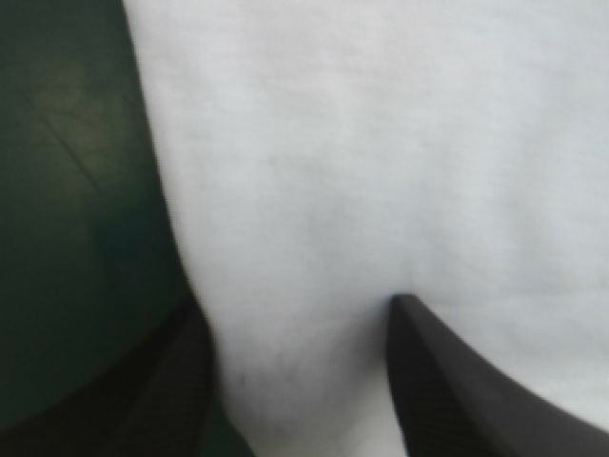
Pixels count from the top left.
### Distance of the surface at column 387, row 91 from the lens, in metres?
About 0.101 metres.

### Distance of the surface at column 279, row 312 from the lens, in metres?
About 0.113 metres.

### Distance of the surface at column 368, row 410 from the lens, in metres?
About 0.129 metres.

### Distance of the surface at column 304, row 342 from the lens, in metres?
About 0.117 metres.

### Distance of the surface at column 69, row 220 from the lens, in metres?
About 0.100 metres.

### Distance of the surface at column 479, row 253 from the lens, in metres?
About 0.115 metres.

